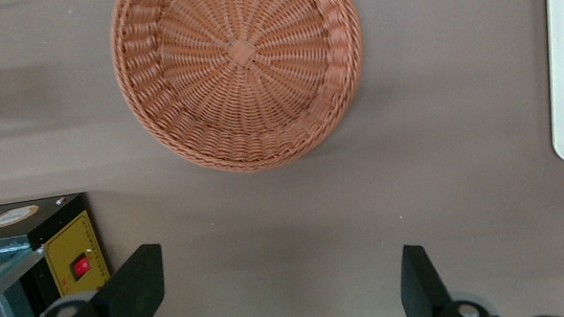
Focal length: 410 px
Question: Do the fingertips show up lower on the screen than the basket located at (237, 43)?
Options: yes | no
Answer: yes

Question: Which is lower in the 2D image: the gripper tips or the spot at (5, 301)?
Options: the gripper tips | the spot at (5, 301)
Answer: the spot at (5, 301)

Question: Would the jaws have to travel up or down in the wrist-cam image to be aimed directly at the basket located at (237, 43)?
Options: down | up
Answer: up

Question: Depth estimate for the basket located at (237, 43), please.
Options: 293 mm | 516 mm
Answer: 516 mm

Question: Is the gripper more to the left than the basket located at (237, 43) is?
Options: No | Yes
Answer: No

